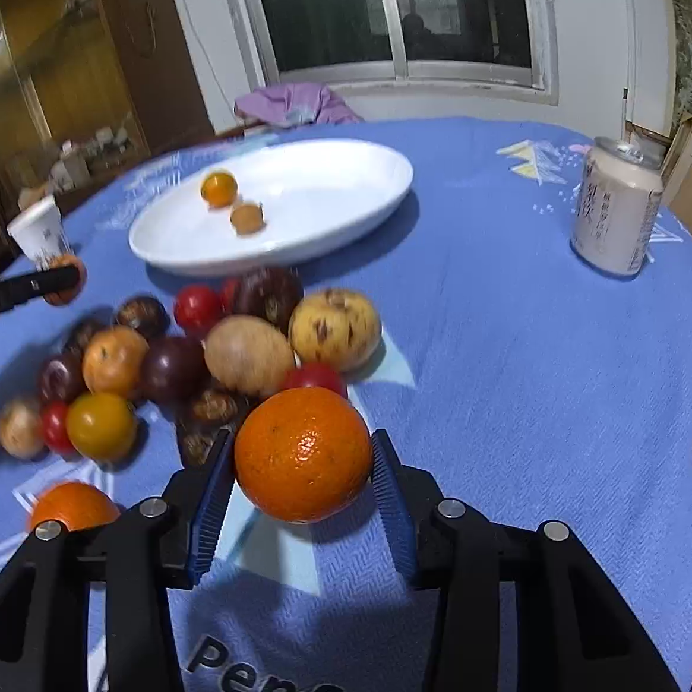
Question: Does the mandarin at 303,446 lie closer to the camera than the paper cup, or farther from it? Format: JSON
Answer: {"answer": "closer"}

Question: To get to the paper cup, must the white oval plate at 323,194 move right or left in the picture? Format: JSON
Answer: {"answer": "left"}

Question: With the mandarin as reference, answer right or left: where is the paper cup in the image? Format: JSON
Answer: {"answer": "left"}

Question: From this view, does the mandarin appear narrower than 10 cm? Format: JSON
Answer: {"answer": true}

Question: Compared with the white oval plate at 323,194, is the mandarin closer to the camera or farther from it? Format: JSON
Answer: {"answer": "closer"}

